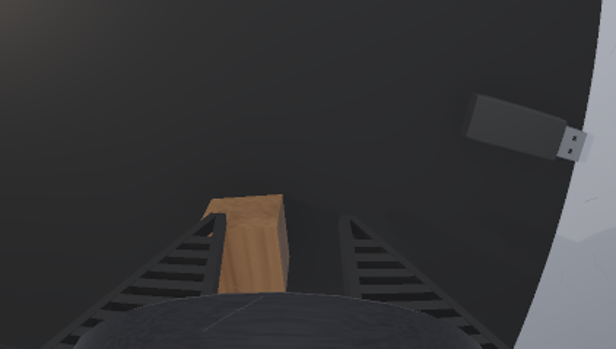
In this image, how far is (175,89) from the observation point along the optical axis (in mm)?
153

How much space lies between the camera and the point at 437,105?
0.154 metres

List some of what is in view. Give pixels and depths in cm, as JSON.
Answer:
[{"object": "plug", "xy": [520, 129], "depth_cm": 14.9}, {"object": "block", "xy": [253, 244], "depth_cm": 14.4}]

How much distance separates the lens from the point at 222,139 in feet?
0.524

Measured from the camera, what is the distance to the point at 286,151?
0.161 metres

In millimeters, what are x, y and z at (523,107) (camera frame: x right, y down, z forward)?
(78, -24, 148)

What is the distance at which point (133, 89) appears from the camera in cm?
15.3

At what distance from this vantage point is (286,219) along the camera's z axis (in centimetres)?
17.1

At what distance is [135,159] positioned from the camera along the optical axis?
0.163 m

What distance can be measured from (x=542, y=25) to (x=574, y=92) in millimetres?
30

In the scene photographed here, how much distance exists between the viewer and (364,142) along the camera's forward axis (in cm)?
15.9

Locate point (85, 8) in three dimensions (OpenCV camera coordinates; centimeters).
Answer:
(-8.1, -6.2, 14.2)
